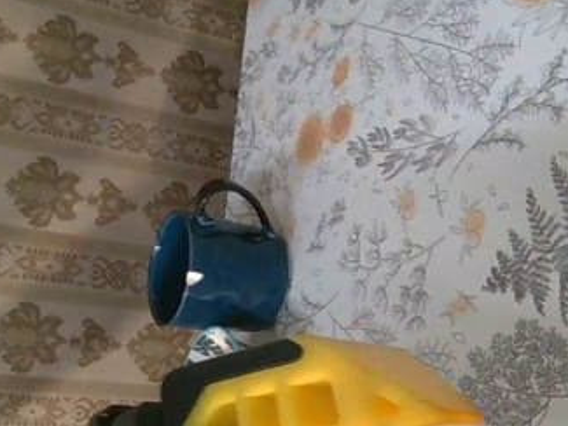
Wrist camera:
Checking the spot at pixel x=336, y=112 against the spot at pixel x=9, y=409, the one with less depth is the spot at pixel x=336, y=112.
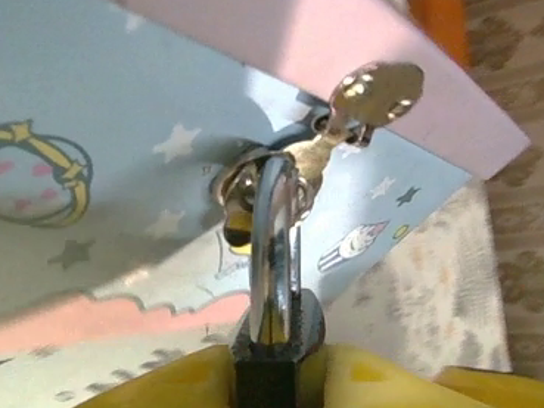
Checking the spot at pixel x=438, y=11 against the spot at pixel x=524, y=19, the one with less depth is the spot at pixel x=438, y=11.
